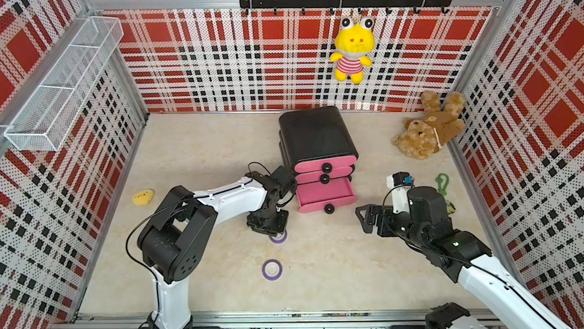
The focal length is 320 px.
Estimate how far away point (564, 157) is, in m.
0.76
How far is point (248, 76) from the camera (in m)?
1.18
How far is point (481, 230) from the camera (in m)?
0.94
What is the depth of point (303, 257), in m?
0.89
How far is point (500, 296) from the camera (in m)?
0.49
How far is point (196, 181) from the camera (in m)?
1.08
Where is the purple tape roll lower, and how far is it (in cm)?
(272, 268), 86.6 cm
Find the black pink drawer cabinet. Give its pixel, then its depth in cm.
(319, 150), 92.4 cm
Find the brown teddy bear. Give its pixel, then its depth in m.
(419, 138), 1.044 m
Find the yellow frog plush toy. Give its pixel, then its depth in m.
(353, 43), 0.937 m
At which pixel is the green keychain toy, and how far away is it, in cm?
(442, 179), 104.6 cm
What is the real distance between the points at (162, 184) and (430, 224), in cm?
82.2
